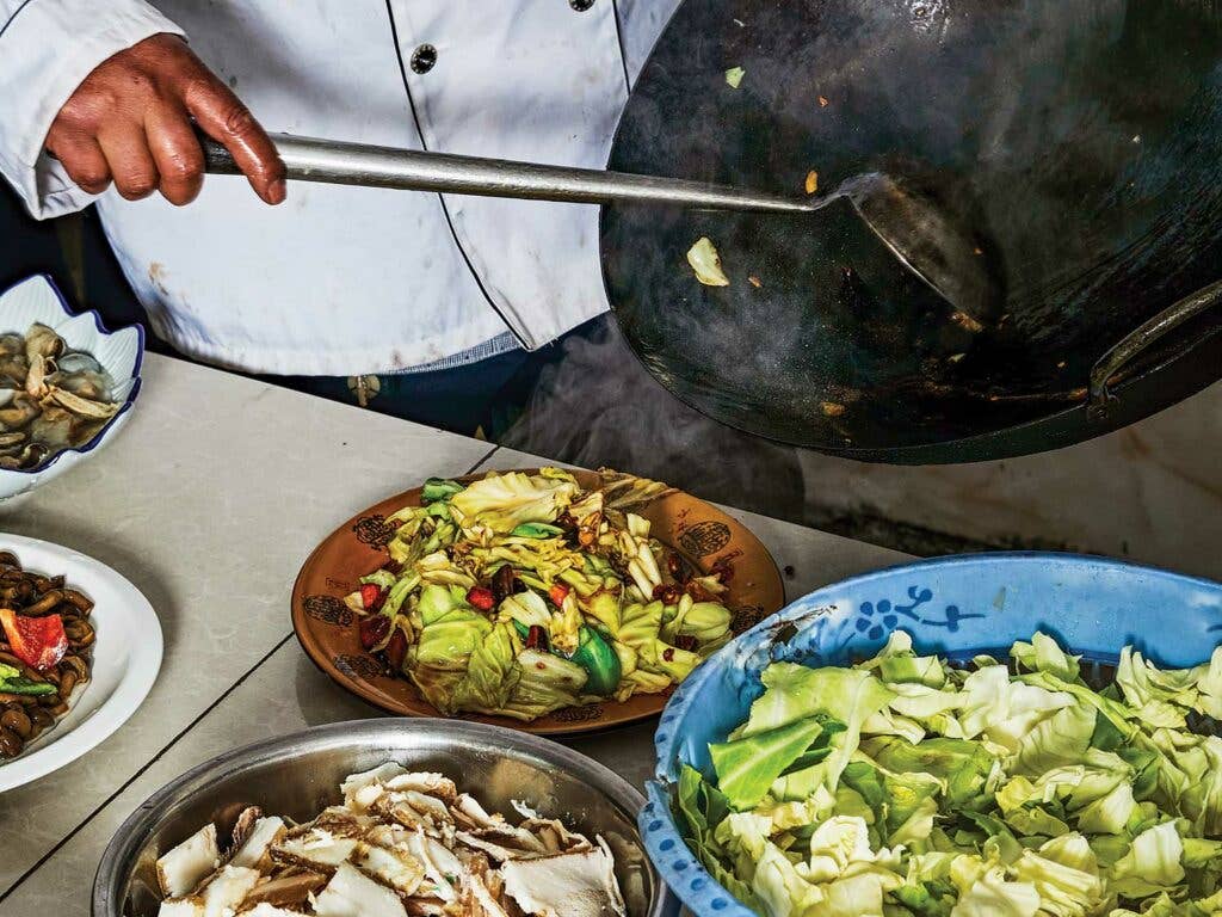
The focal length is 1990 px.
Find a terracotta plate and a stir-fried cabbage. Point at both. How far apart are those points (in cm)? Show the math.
Terracotta plate: pixel (402, 699), depth ≈ 99.4 cm
Stir-fried cabbage: pixel (536, 597), depth ≈ 104.9 cm
Difference in the image plane ≈ 8.0 cm
Depth difference = 104.9 - 99.4 = 5.5 cm
Distance = √(difference in the image plane² + depth difference²) = √(8.0² + 5.5²) = 9.7 cm
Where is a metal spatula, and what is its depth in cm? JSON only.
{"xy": [561, 184], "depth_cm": 92.3}
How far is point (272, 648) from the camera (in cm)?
107.5
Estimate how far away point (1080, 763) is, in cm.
84.4
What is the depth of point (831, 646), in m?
0.888
